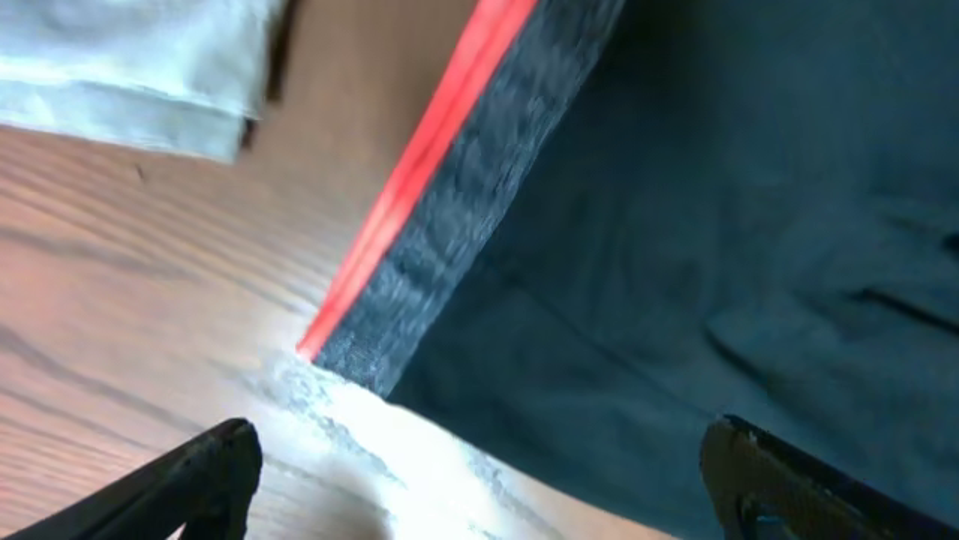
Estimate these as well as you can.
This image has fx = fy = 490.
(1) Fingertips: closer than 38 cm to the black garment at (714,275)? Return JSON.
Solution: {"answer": true}
